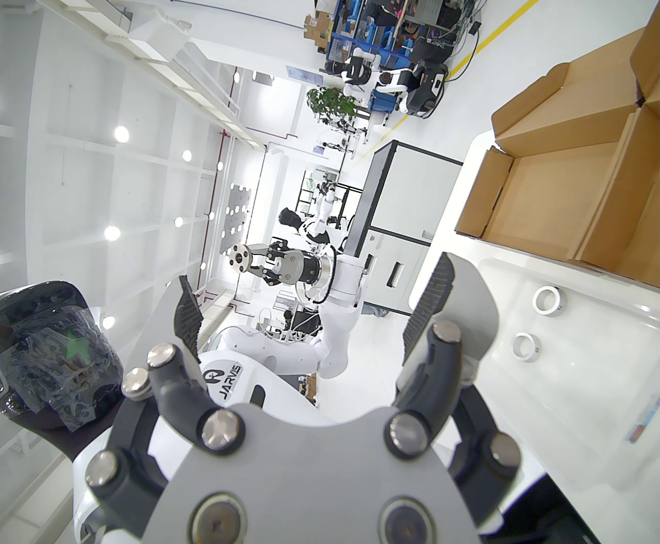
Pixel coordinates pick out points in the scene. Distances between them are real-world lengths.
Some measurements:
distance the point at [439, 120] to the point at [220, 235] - 5.41 m
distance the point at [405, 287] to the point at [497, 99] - 1.83 m
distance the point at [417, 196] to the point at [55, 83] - 3.77 m
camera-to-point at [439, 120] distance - 2.84 m
